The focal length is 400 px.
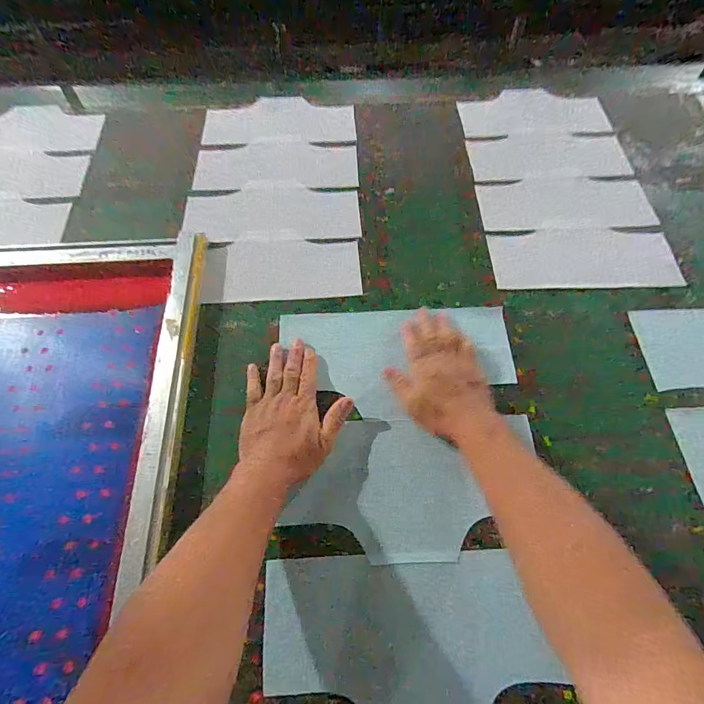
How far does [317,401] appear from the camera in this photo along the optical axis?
52.6 centimetres

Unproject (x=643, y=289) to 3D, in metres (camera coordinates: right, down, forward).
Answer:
(0.451, -0.096, 0.613)

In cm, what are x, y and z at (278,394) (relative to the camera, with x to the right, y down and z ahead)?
(-9.5, 5.5, 50.9)

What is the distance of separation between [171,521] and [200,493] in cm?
4.0

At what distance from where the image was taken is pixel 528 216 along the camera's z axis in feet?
2.281

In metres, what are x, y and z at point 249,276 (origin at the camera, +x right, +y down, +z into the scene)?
(-0.162, -0.118, 0.625)

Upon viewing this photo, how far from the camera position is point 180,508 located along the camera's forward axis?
457mm

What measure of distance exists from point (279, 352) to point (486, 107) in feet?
2.258

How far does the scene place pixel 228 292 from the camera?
0.607 metres

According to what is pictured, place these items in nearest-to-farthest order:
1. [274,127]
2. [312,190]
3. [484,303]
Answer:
[484,303] < [312,190] < [274,127]

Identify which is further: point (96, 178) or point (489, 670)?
point (96, 178)

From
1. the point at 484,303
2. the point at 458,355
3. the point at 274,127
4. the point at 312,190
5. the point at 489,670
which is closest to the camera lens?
the point at 489,670

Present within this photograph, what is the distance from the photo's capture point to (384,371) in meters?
0.545

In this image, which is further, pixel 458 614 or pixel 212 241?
pixel 212 241

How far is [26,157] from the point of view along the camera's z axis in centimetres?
81.5

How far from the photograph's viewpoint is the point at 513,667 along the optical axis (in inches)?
15.76

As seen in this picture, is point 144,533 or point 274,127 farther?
point 274,127

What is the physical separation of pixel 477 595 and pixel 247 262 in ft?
1.800

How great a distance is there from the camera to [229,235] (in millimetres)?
650

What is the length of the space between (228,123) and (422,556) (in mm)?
838

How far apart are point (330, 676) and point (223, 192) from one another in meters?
0.716

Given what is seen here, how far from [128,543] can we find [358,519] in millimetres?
254

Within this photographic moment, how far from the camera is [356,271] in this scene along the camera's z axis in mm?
633
